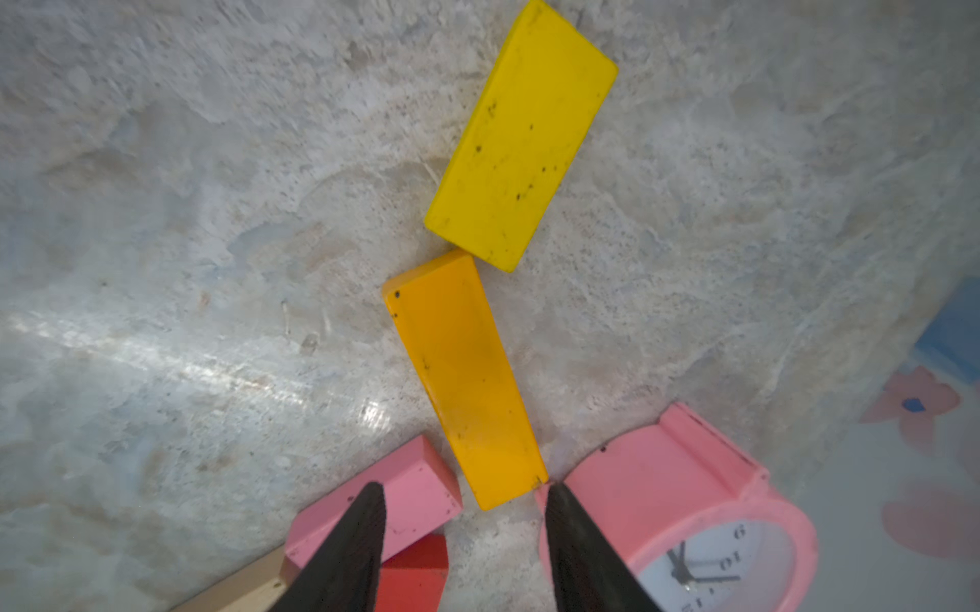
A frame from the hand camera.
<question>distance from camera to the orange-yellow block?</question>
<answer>about 116 millimeters</answer>
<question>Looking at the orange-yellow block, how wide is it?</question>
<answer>about 29 millimeters</answer>
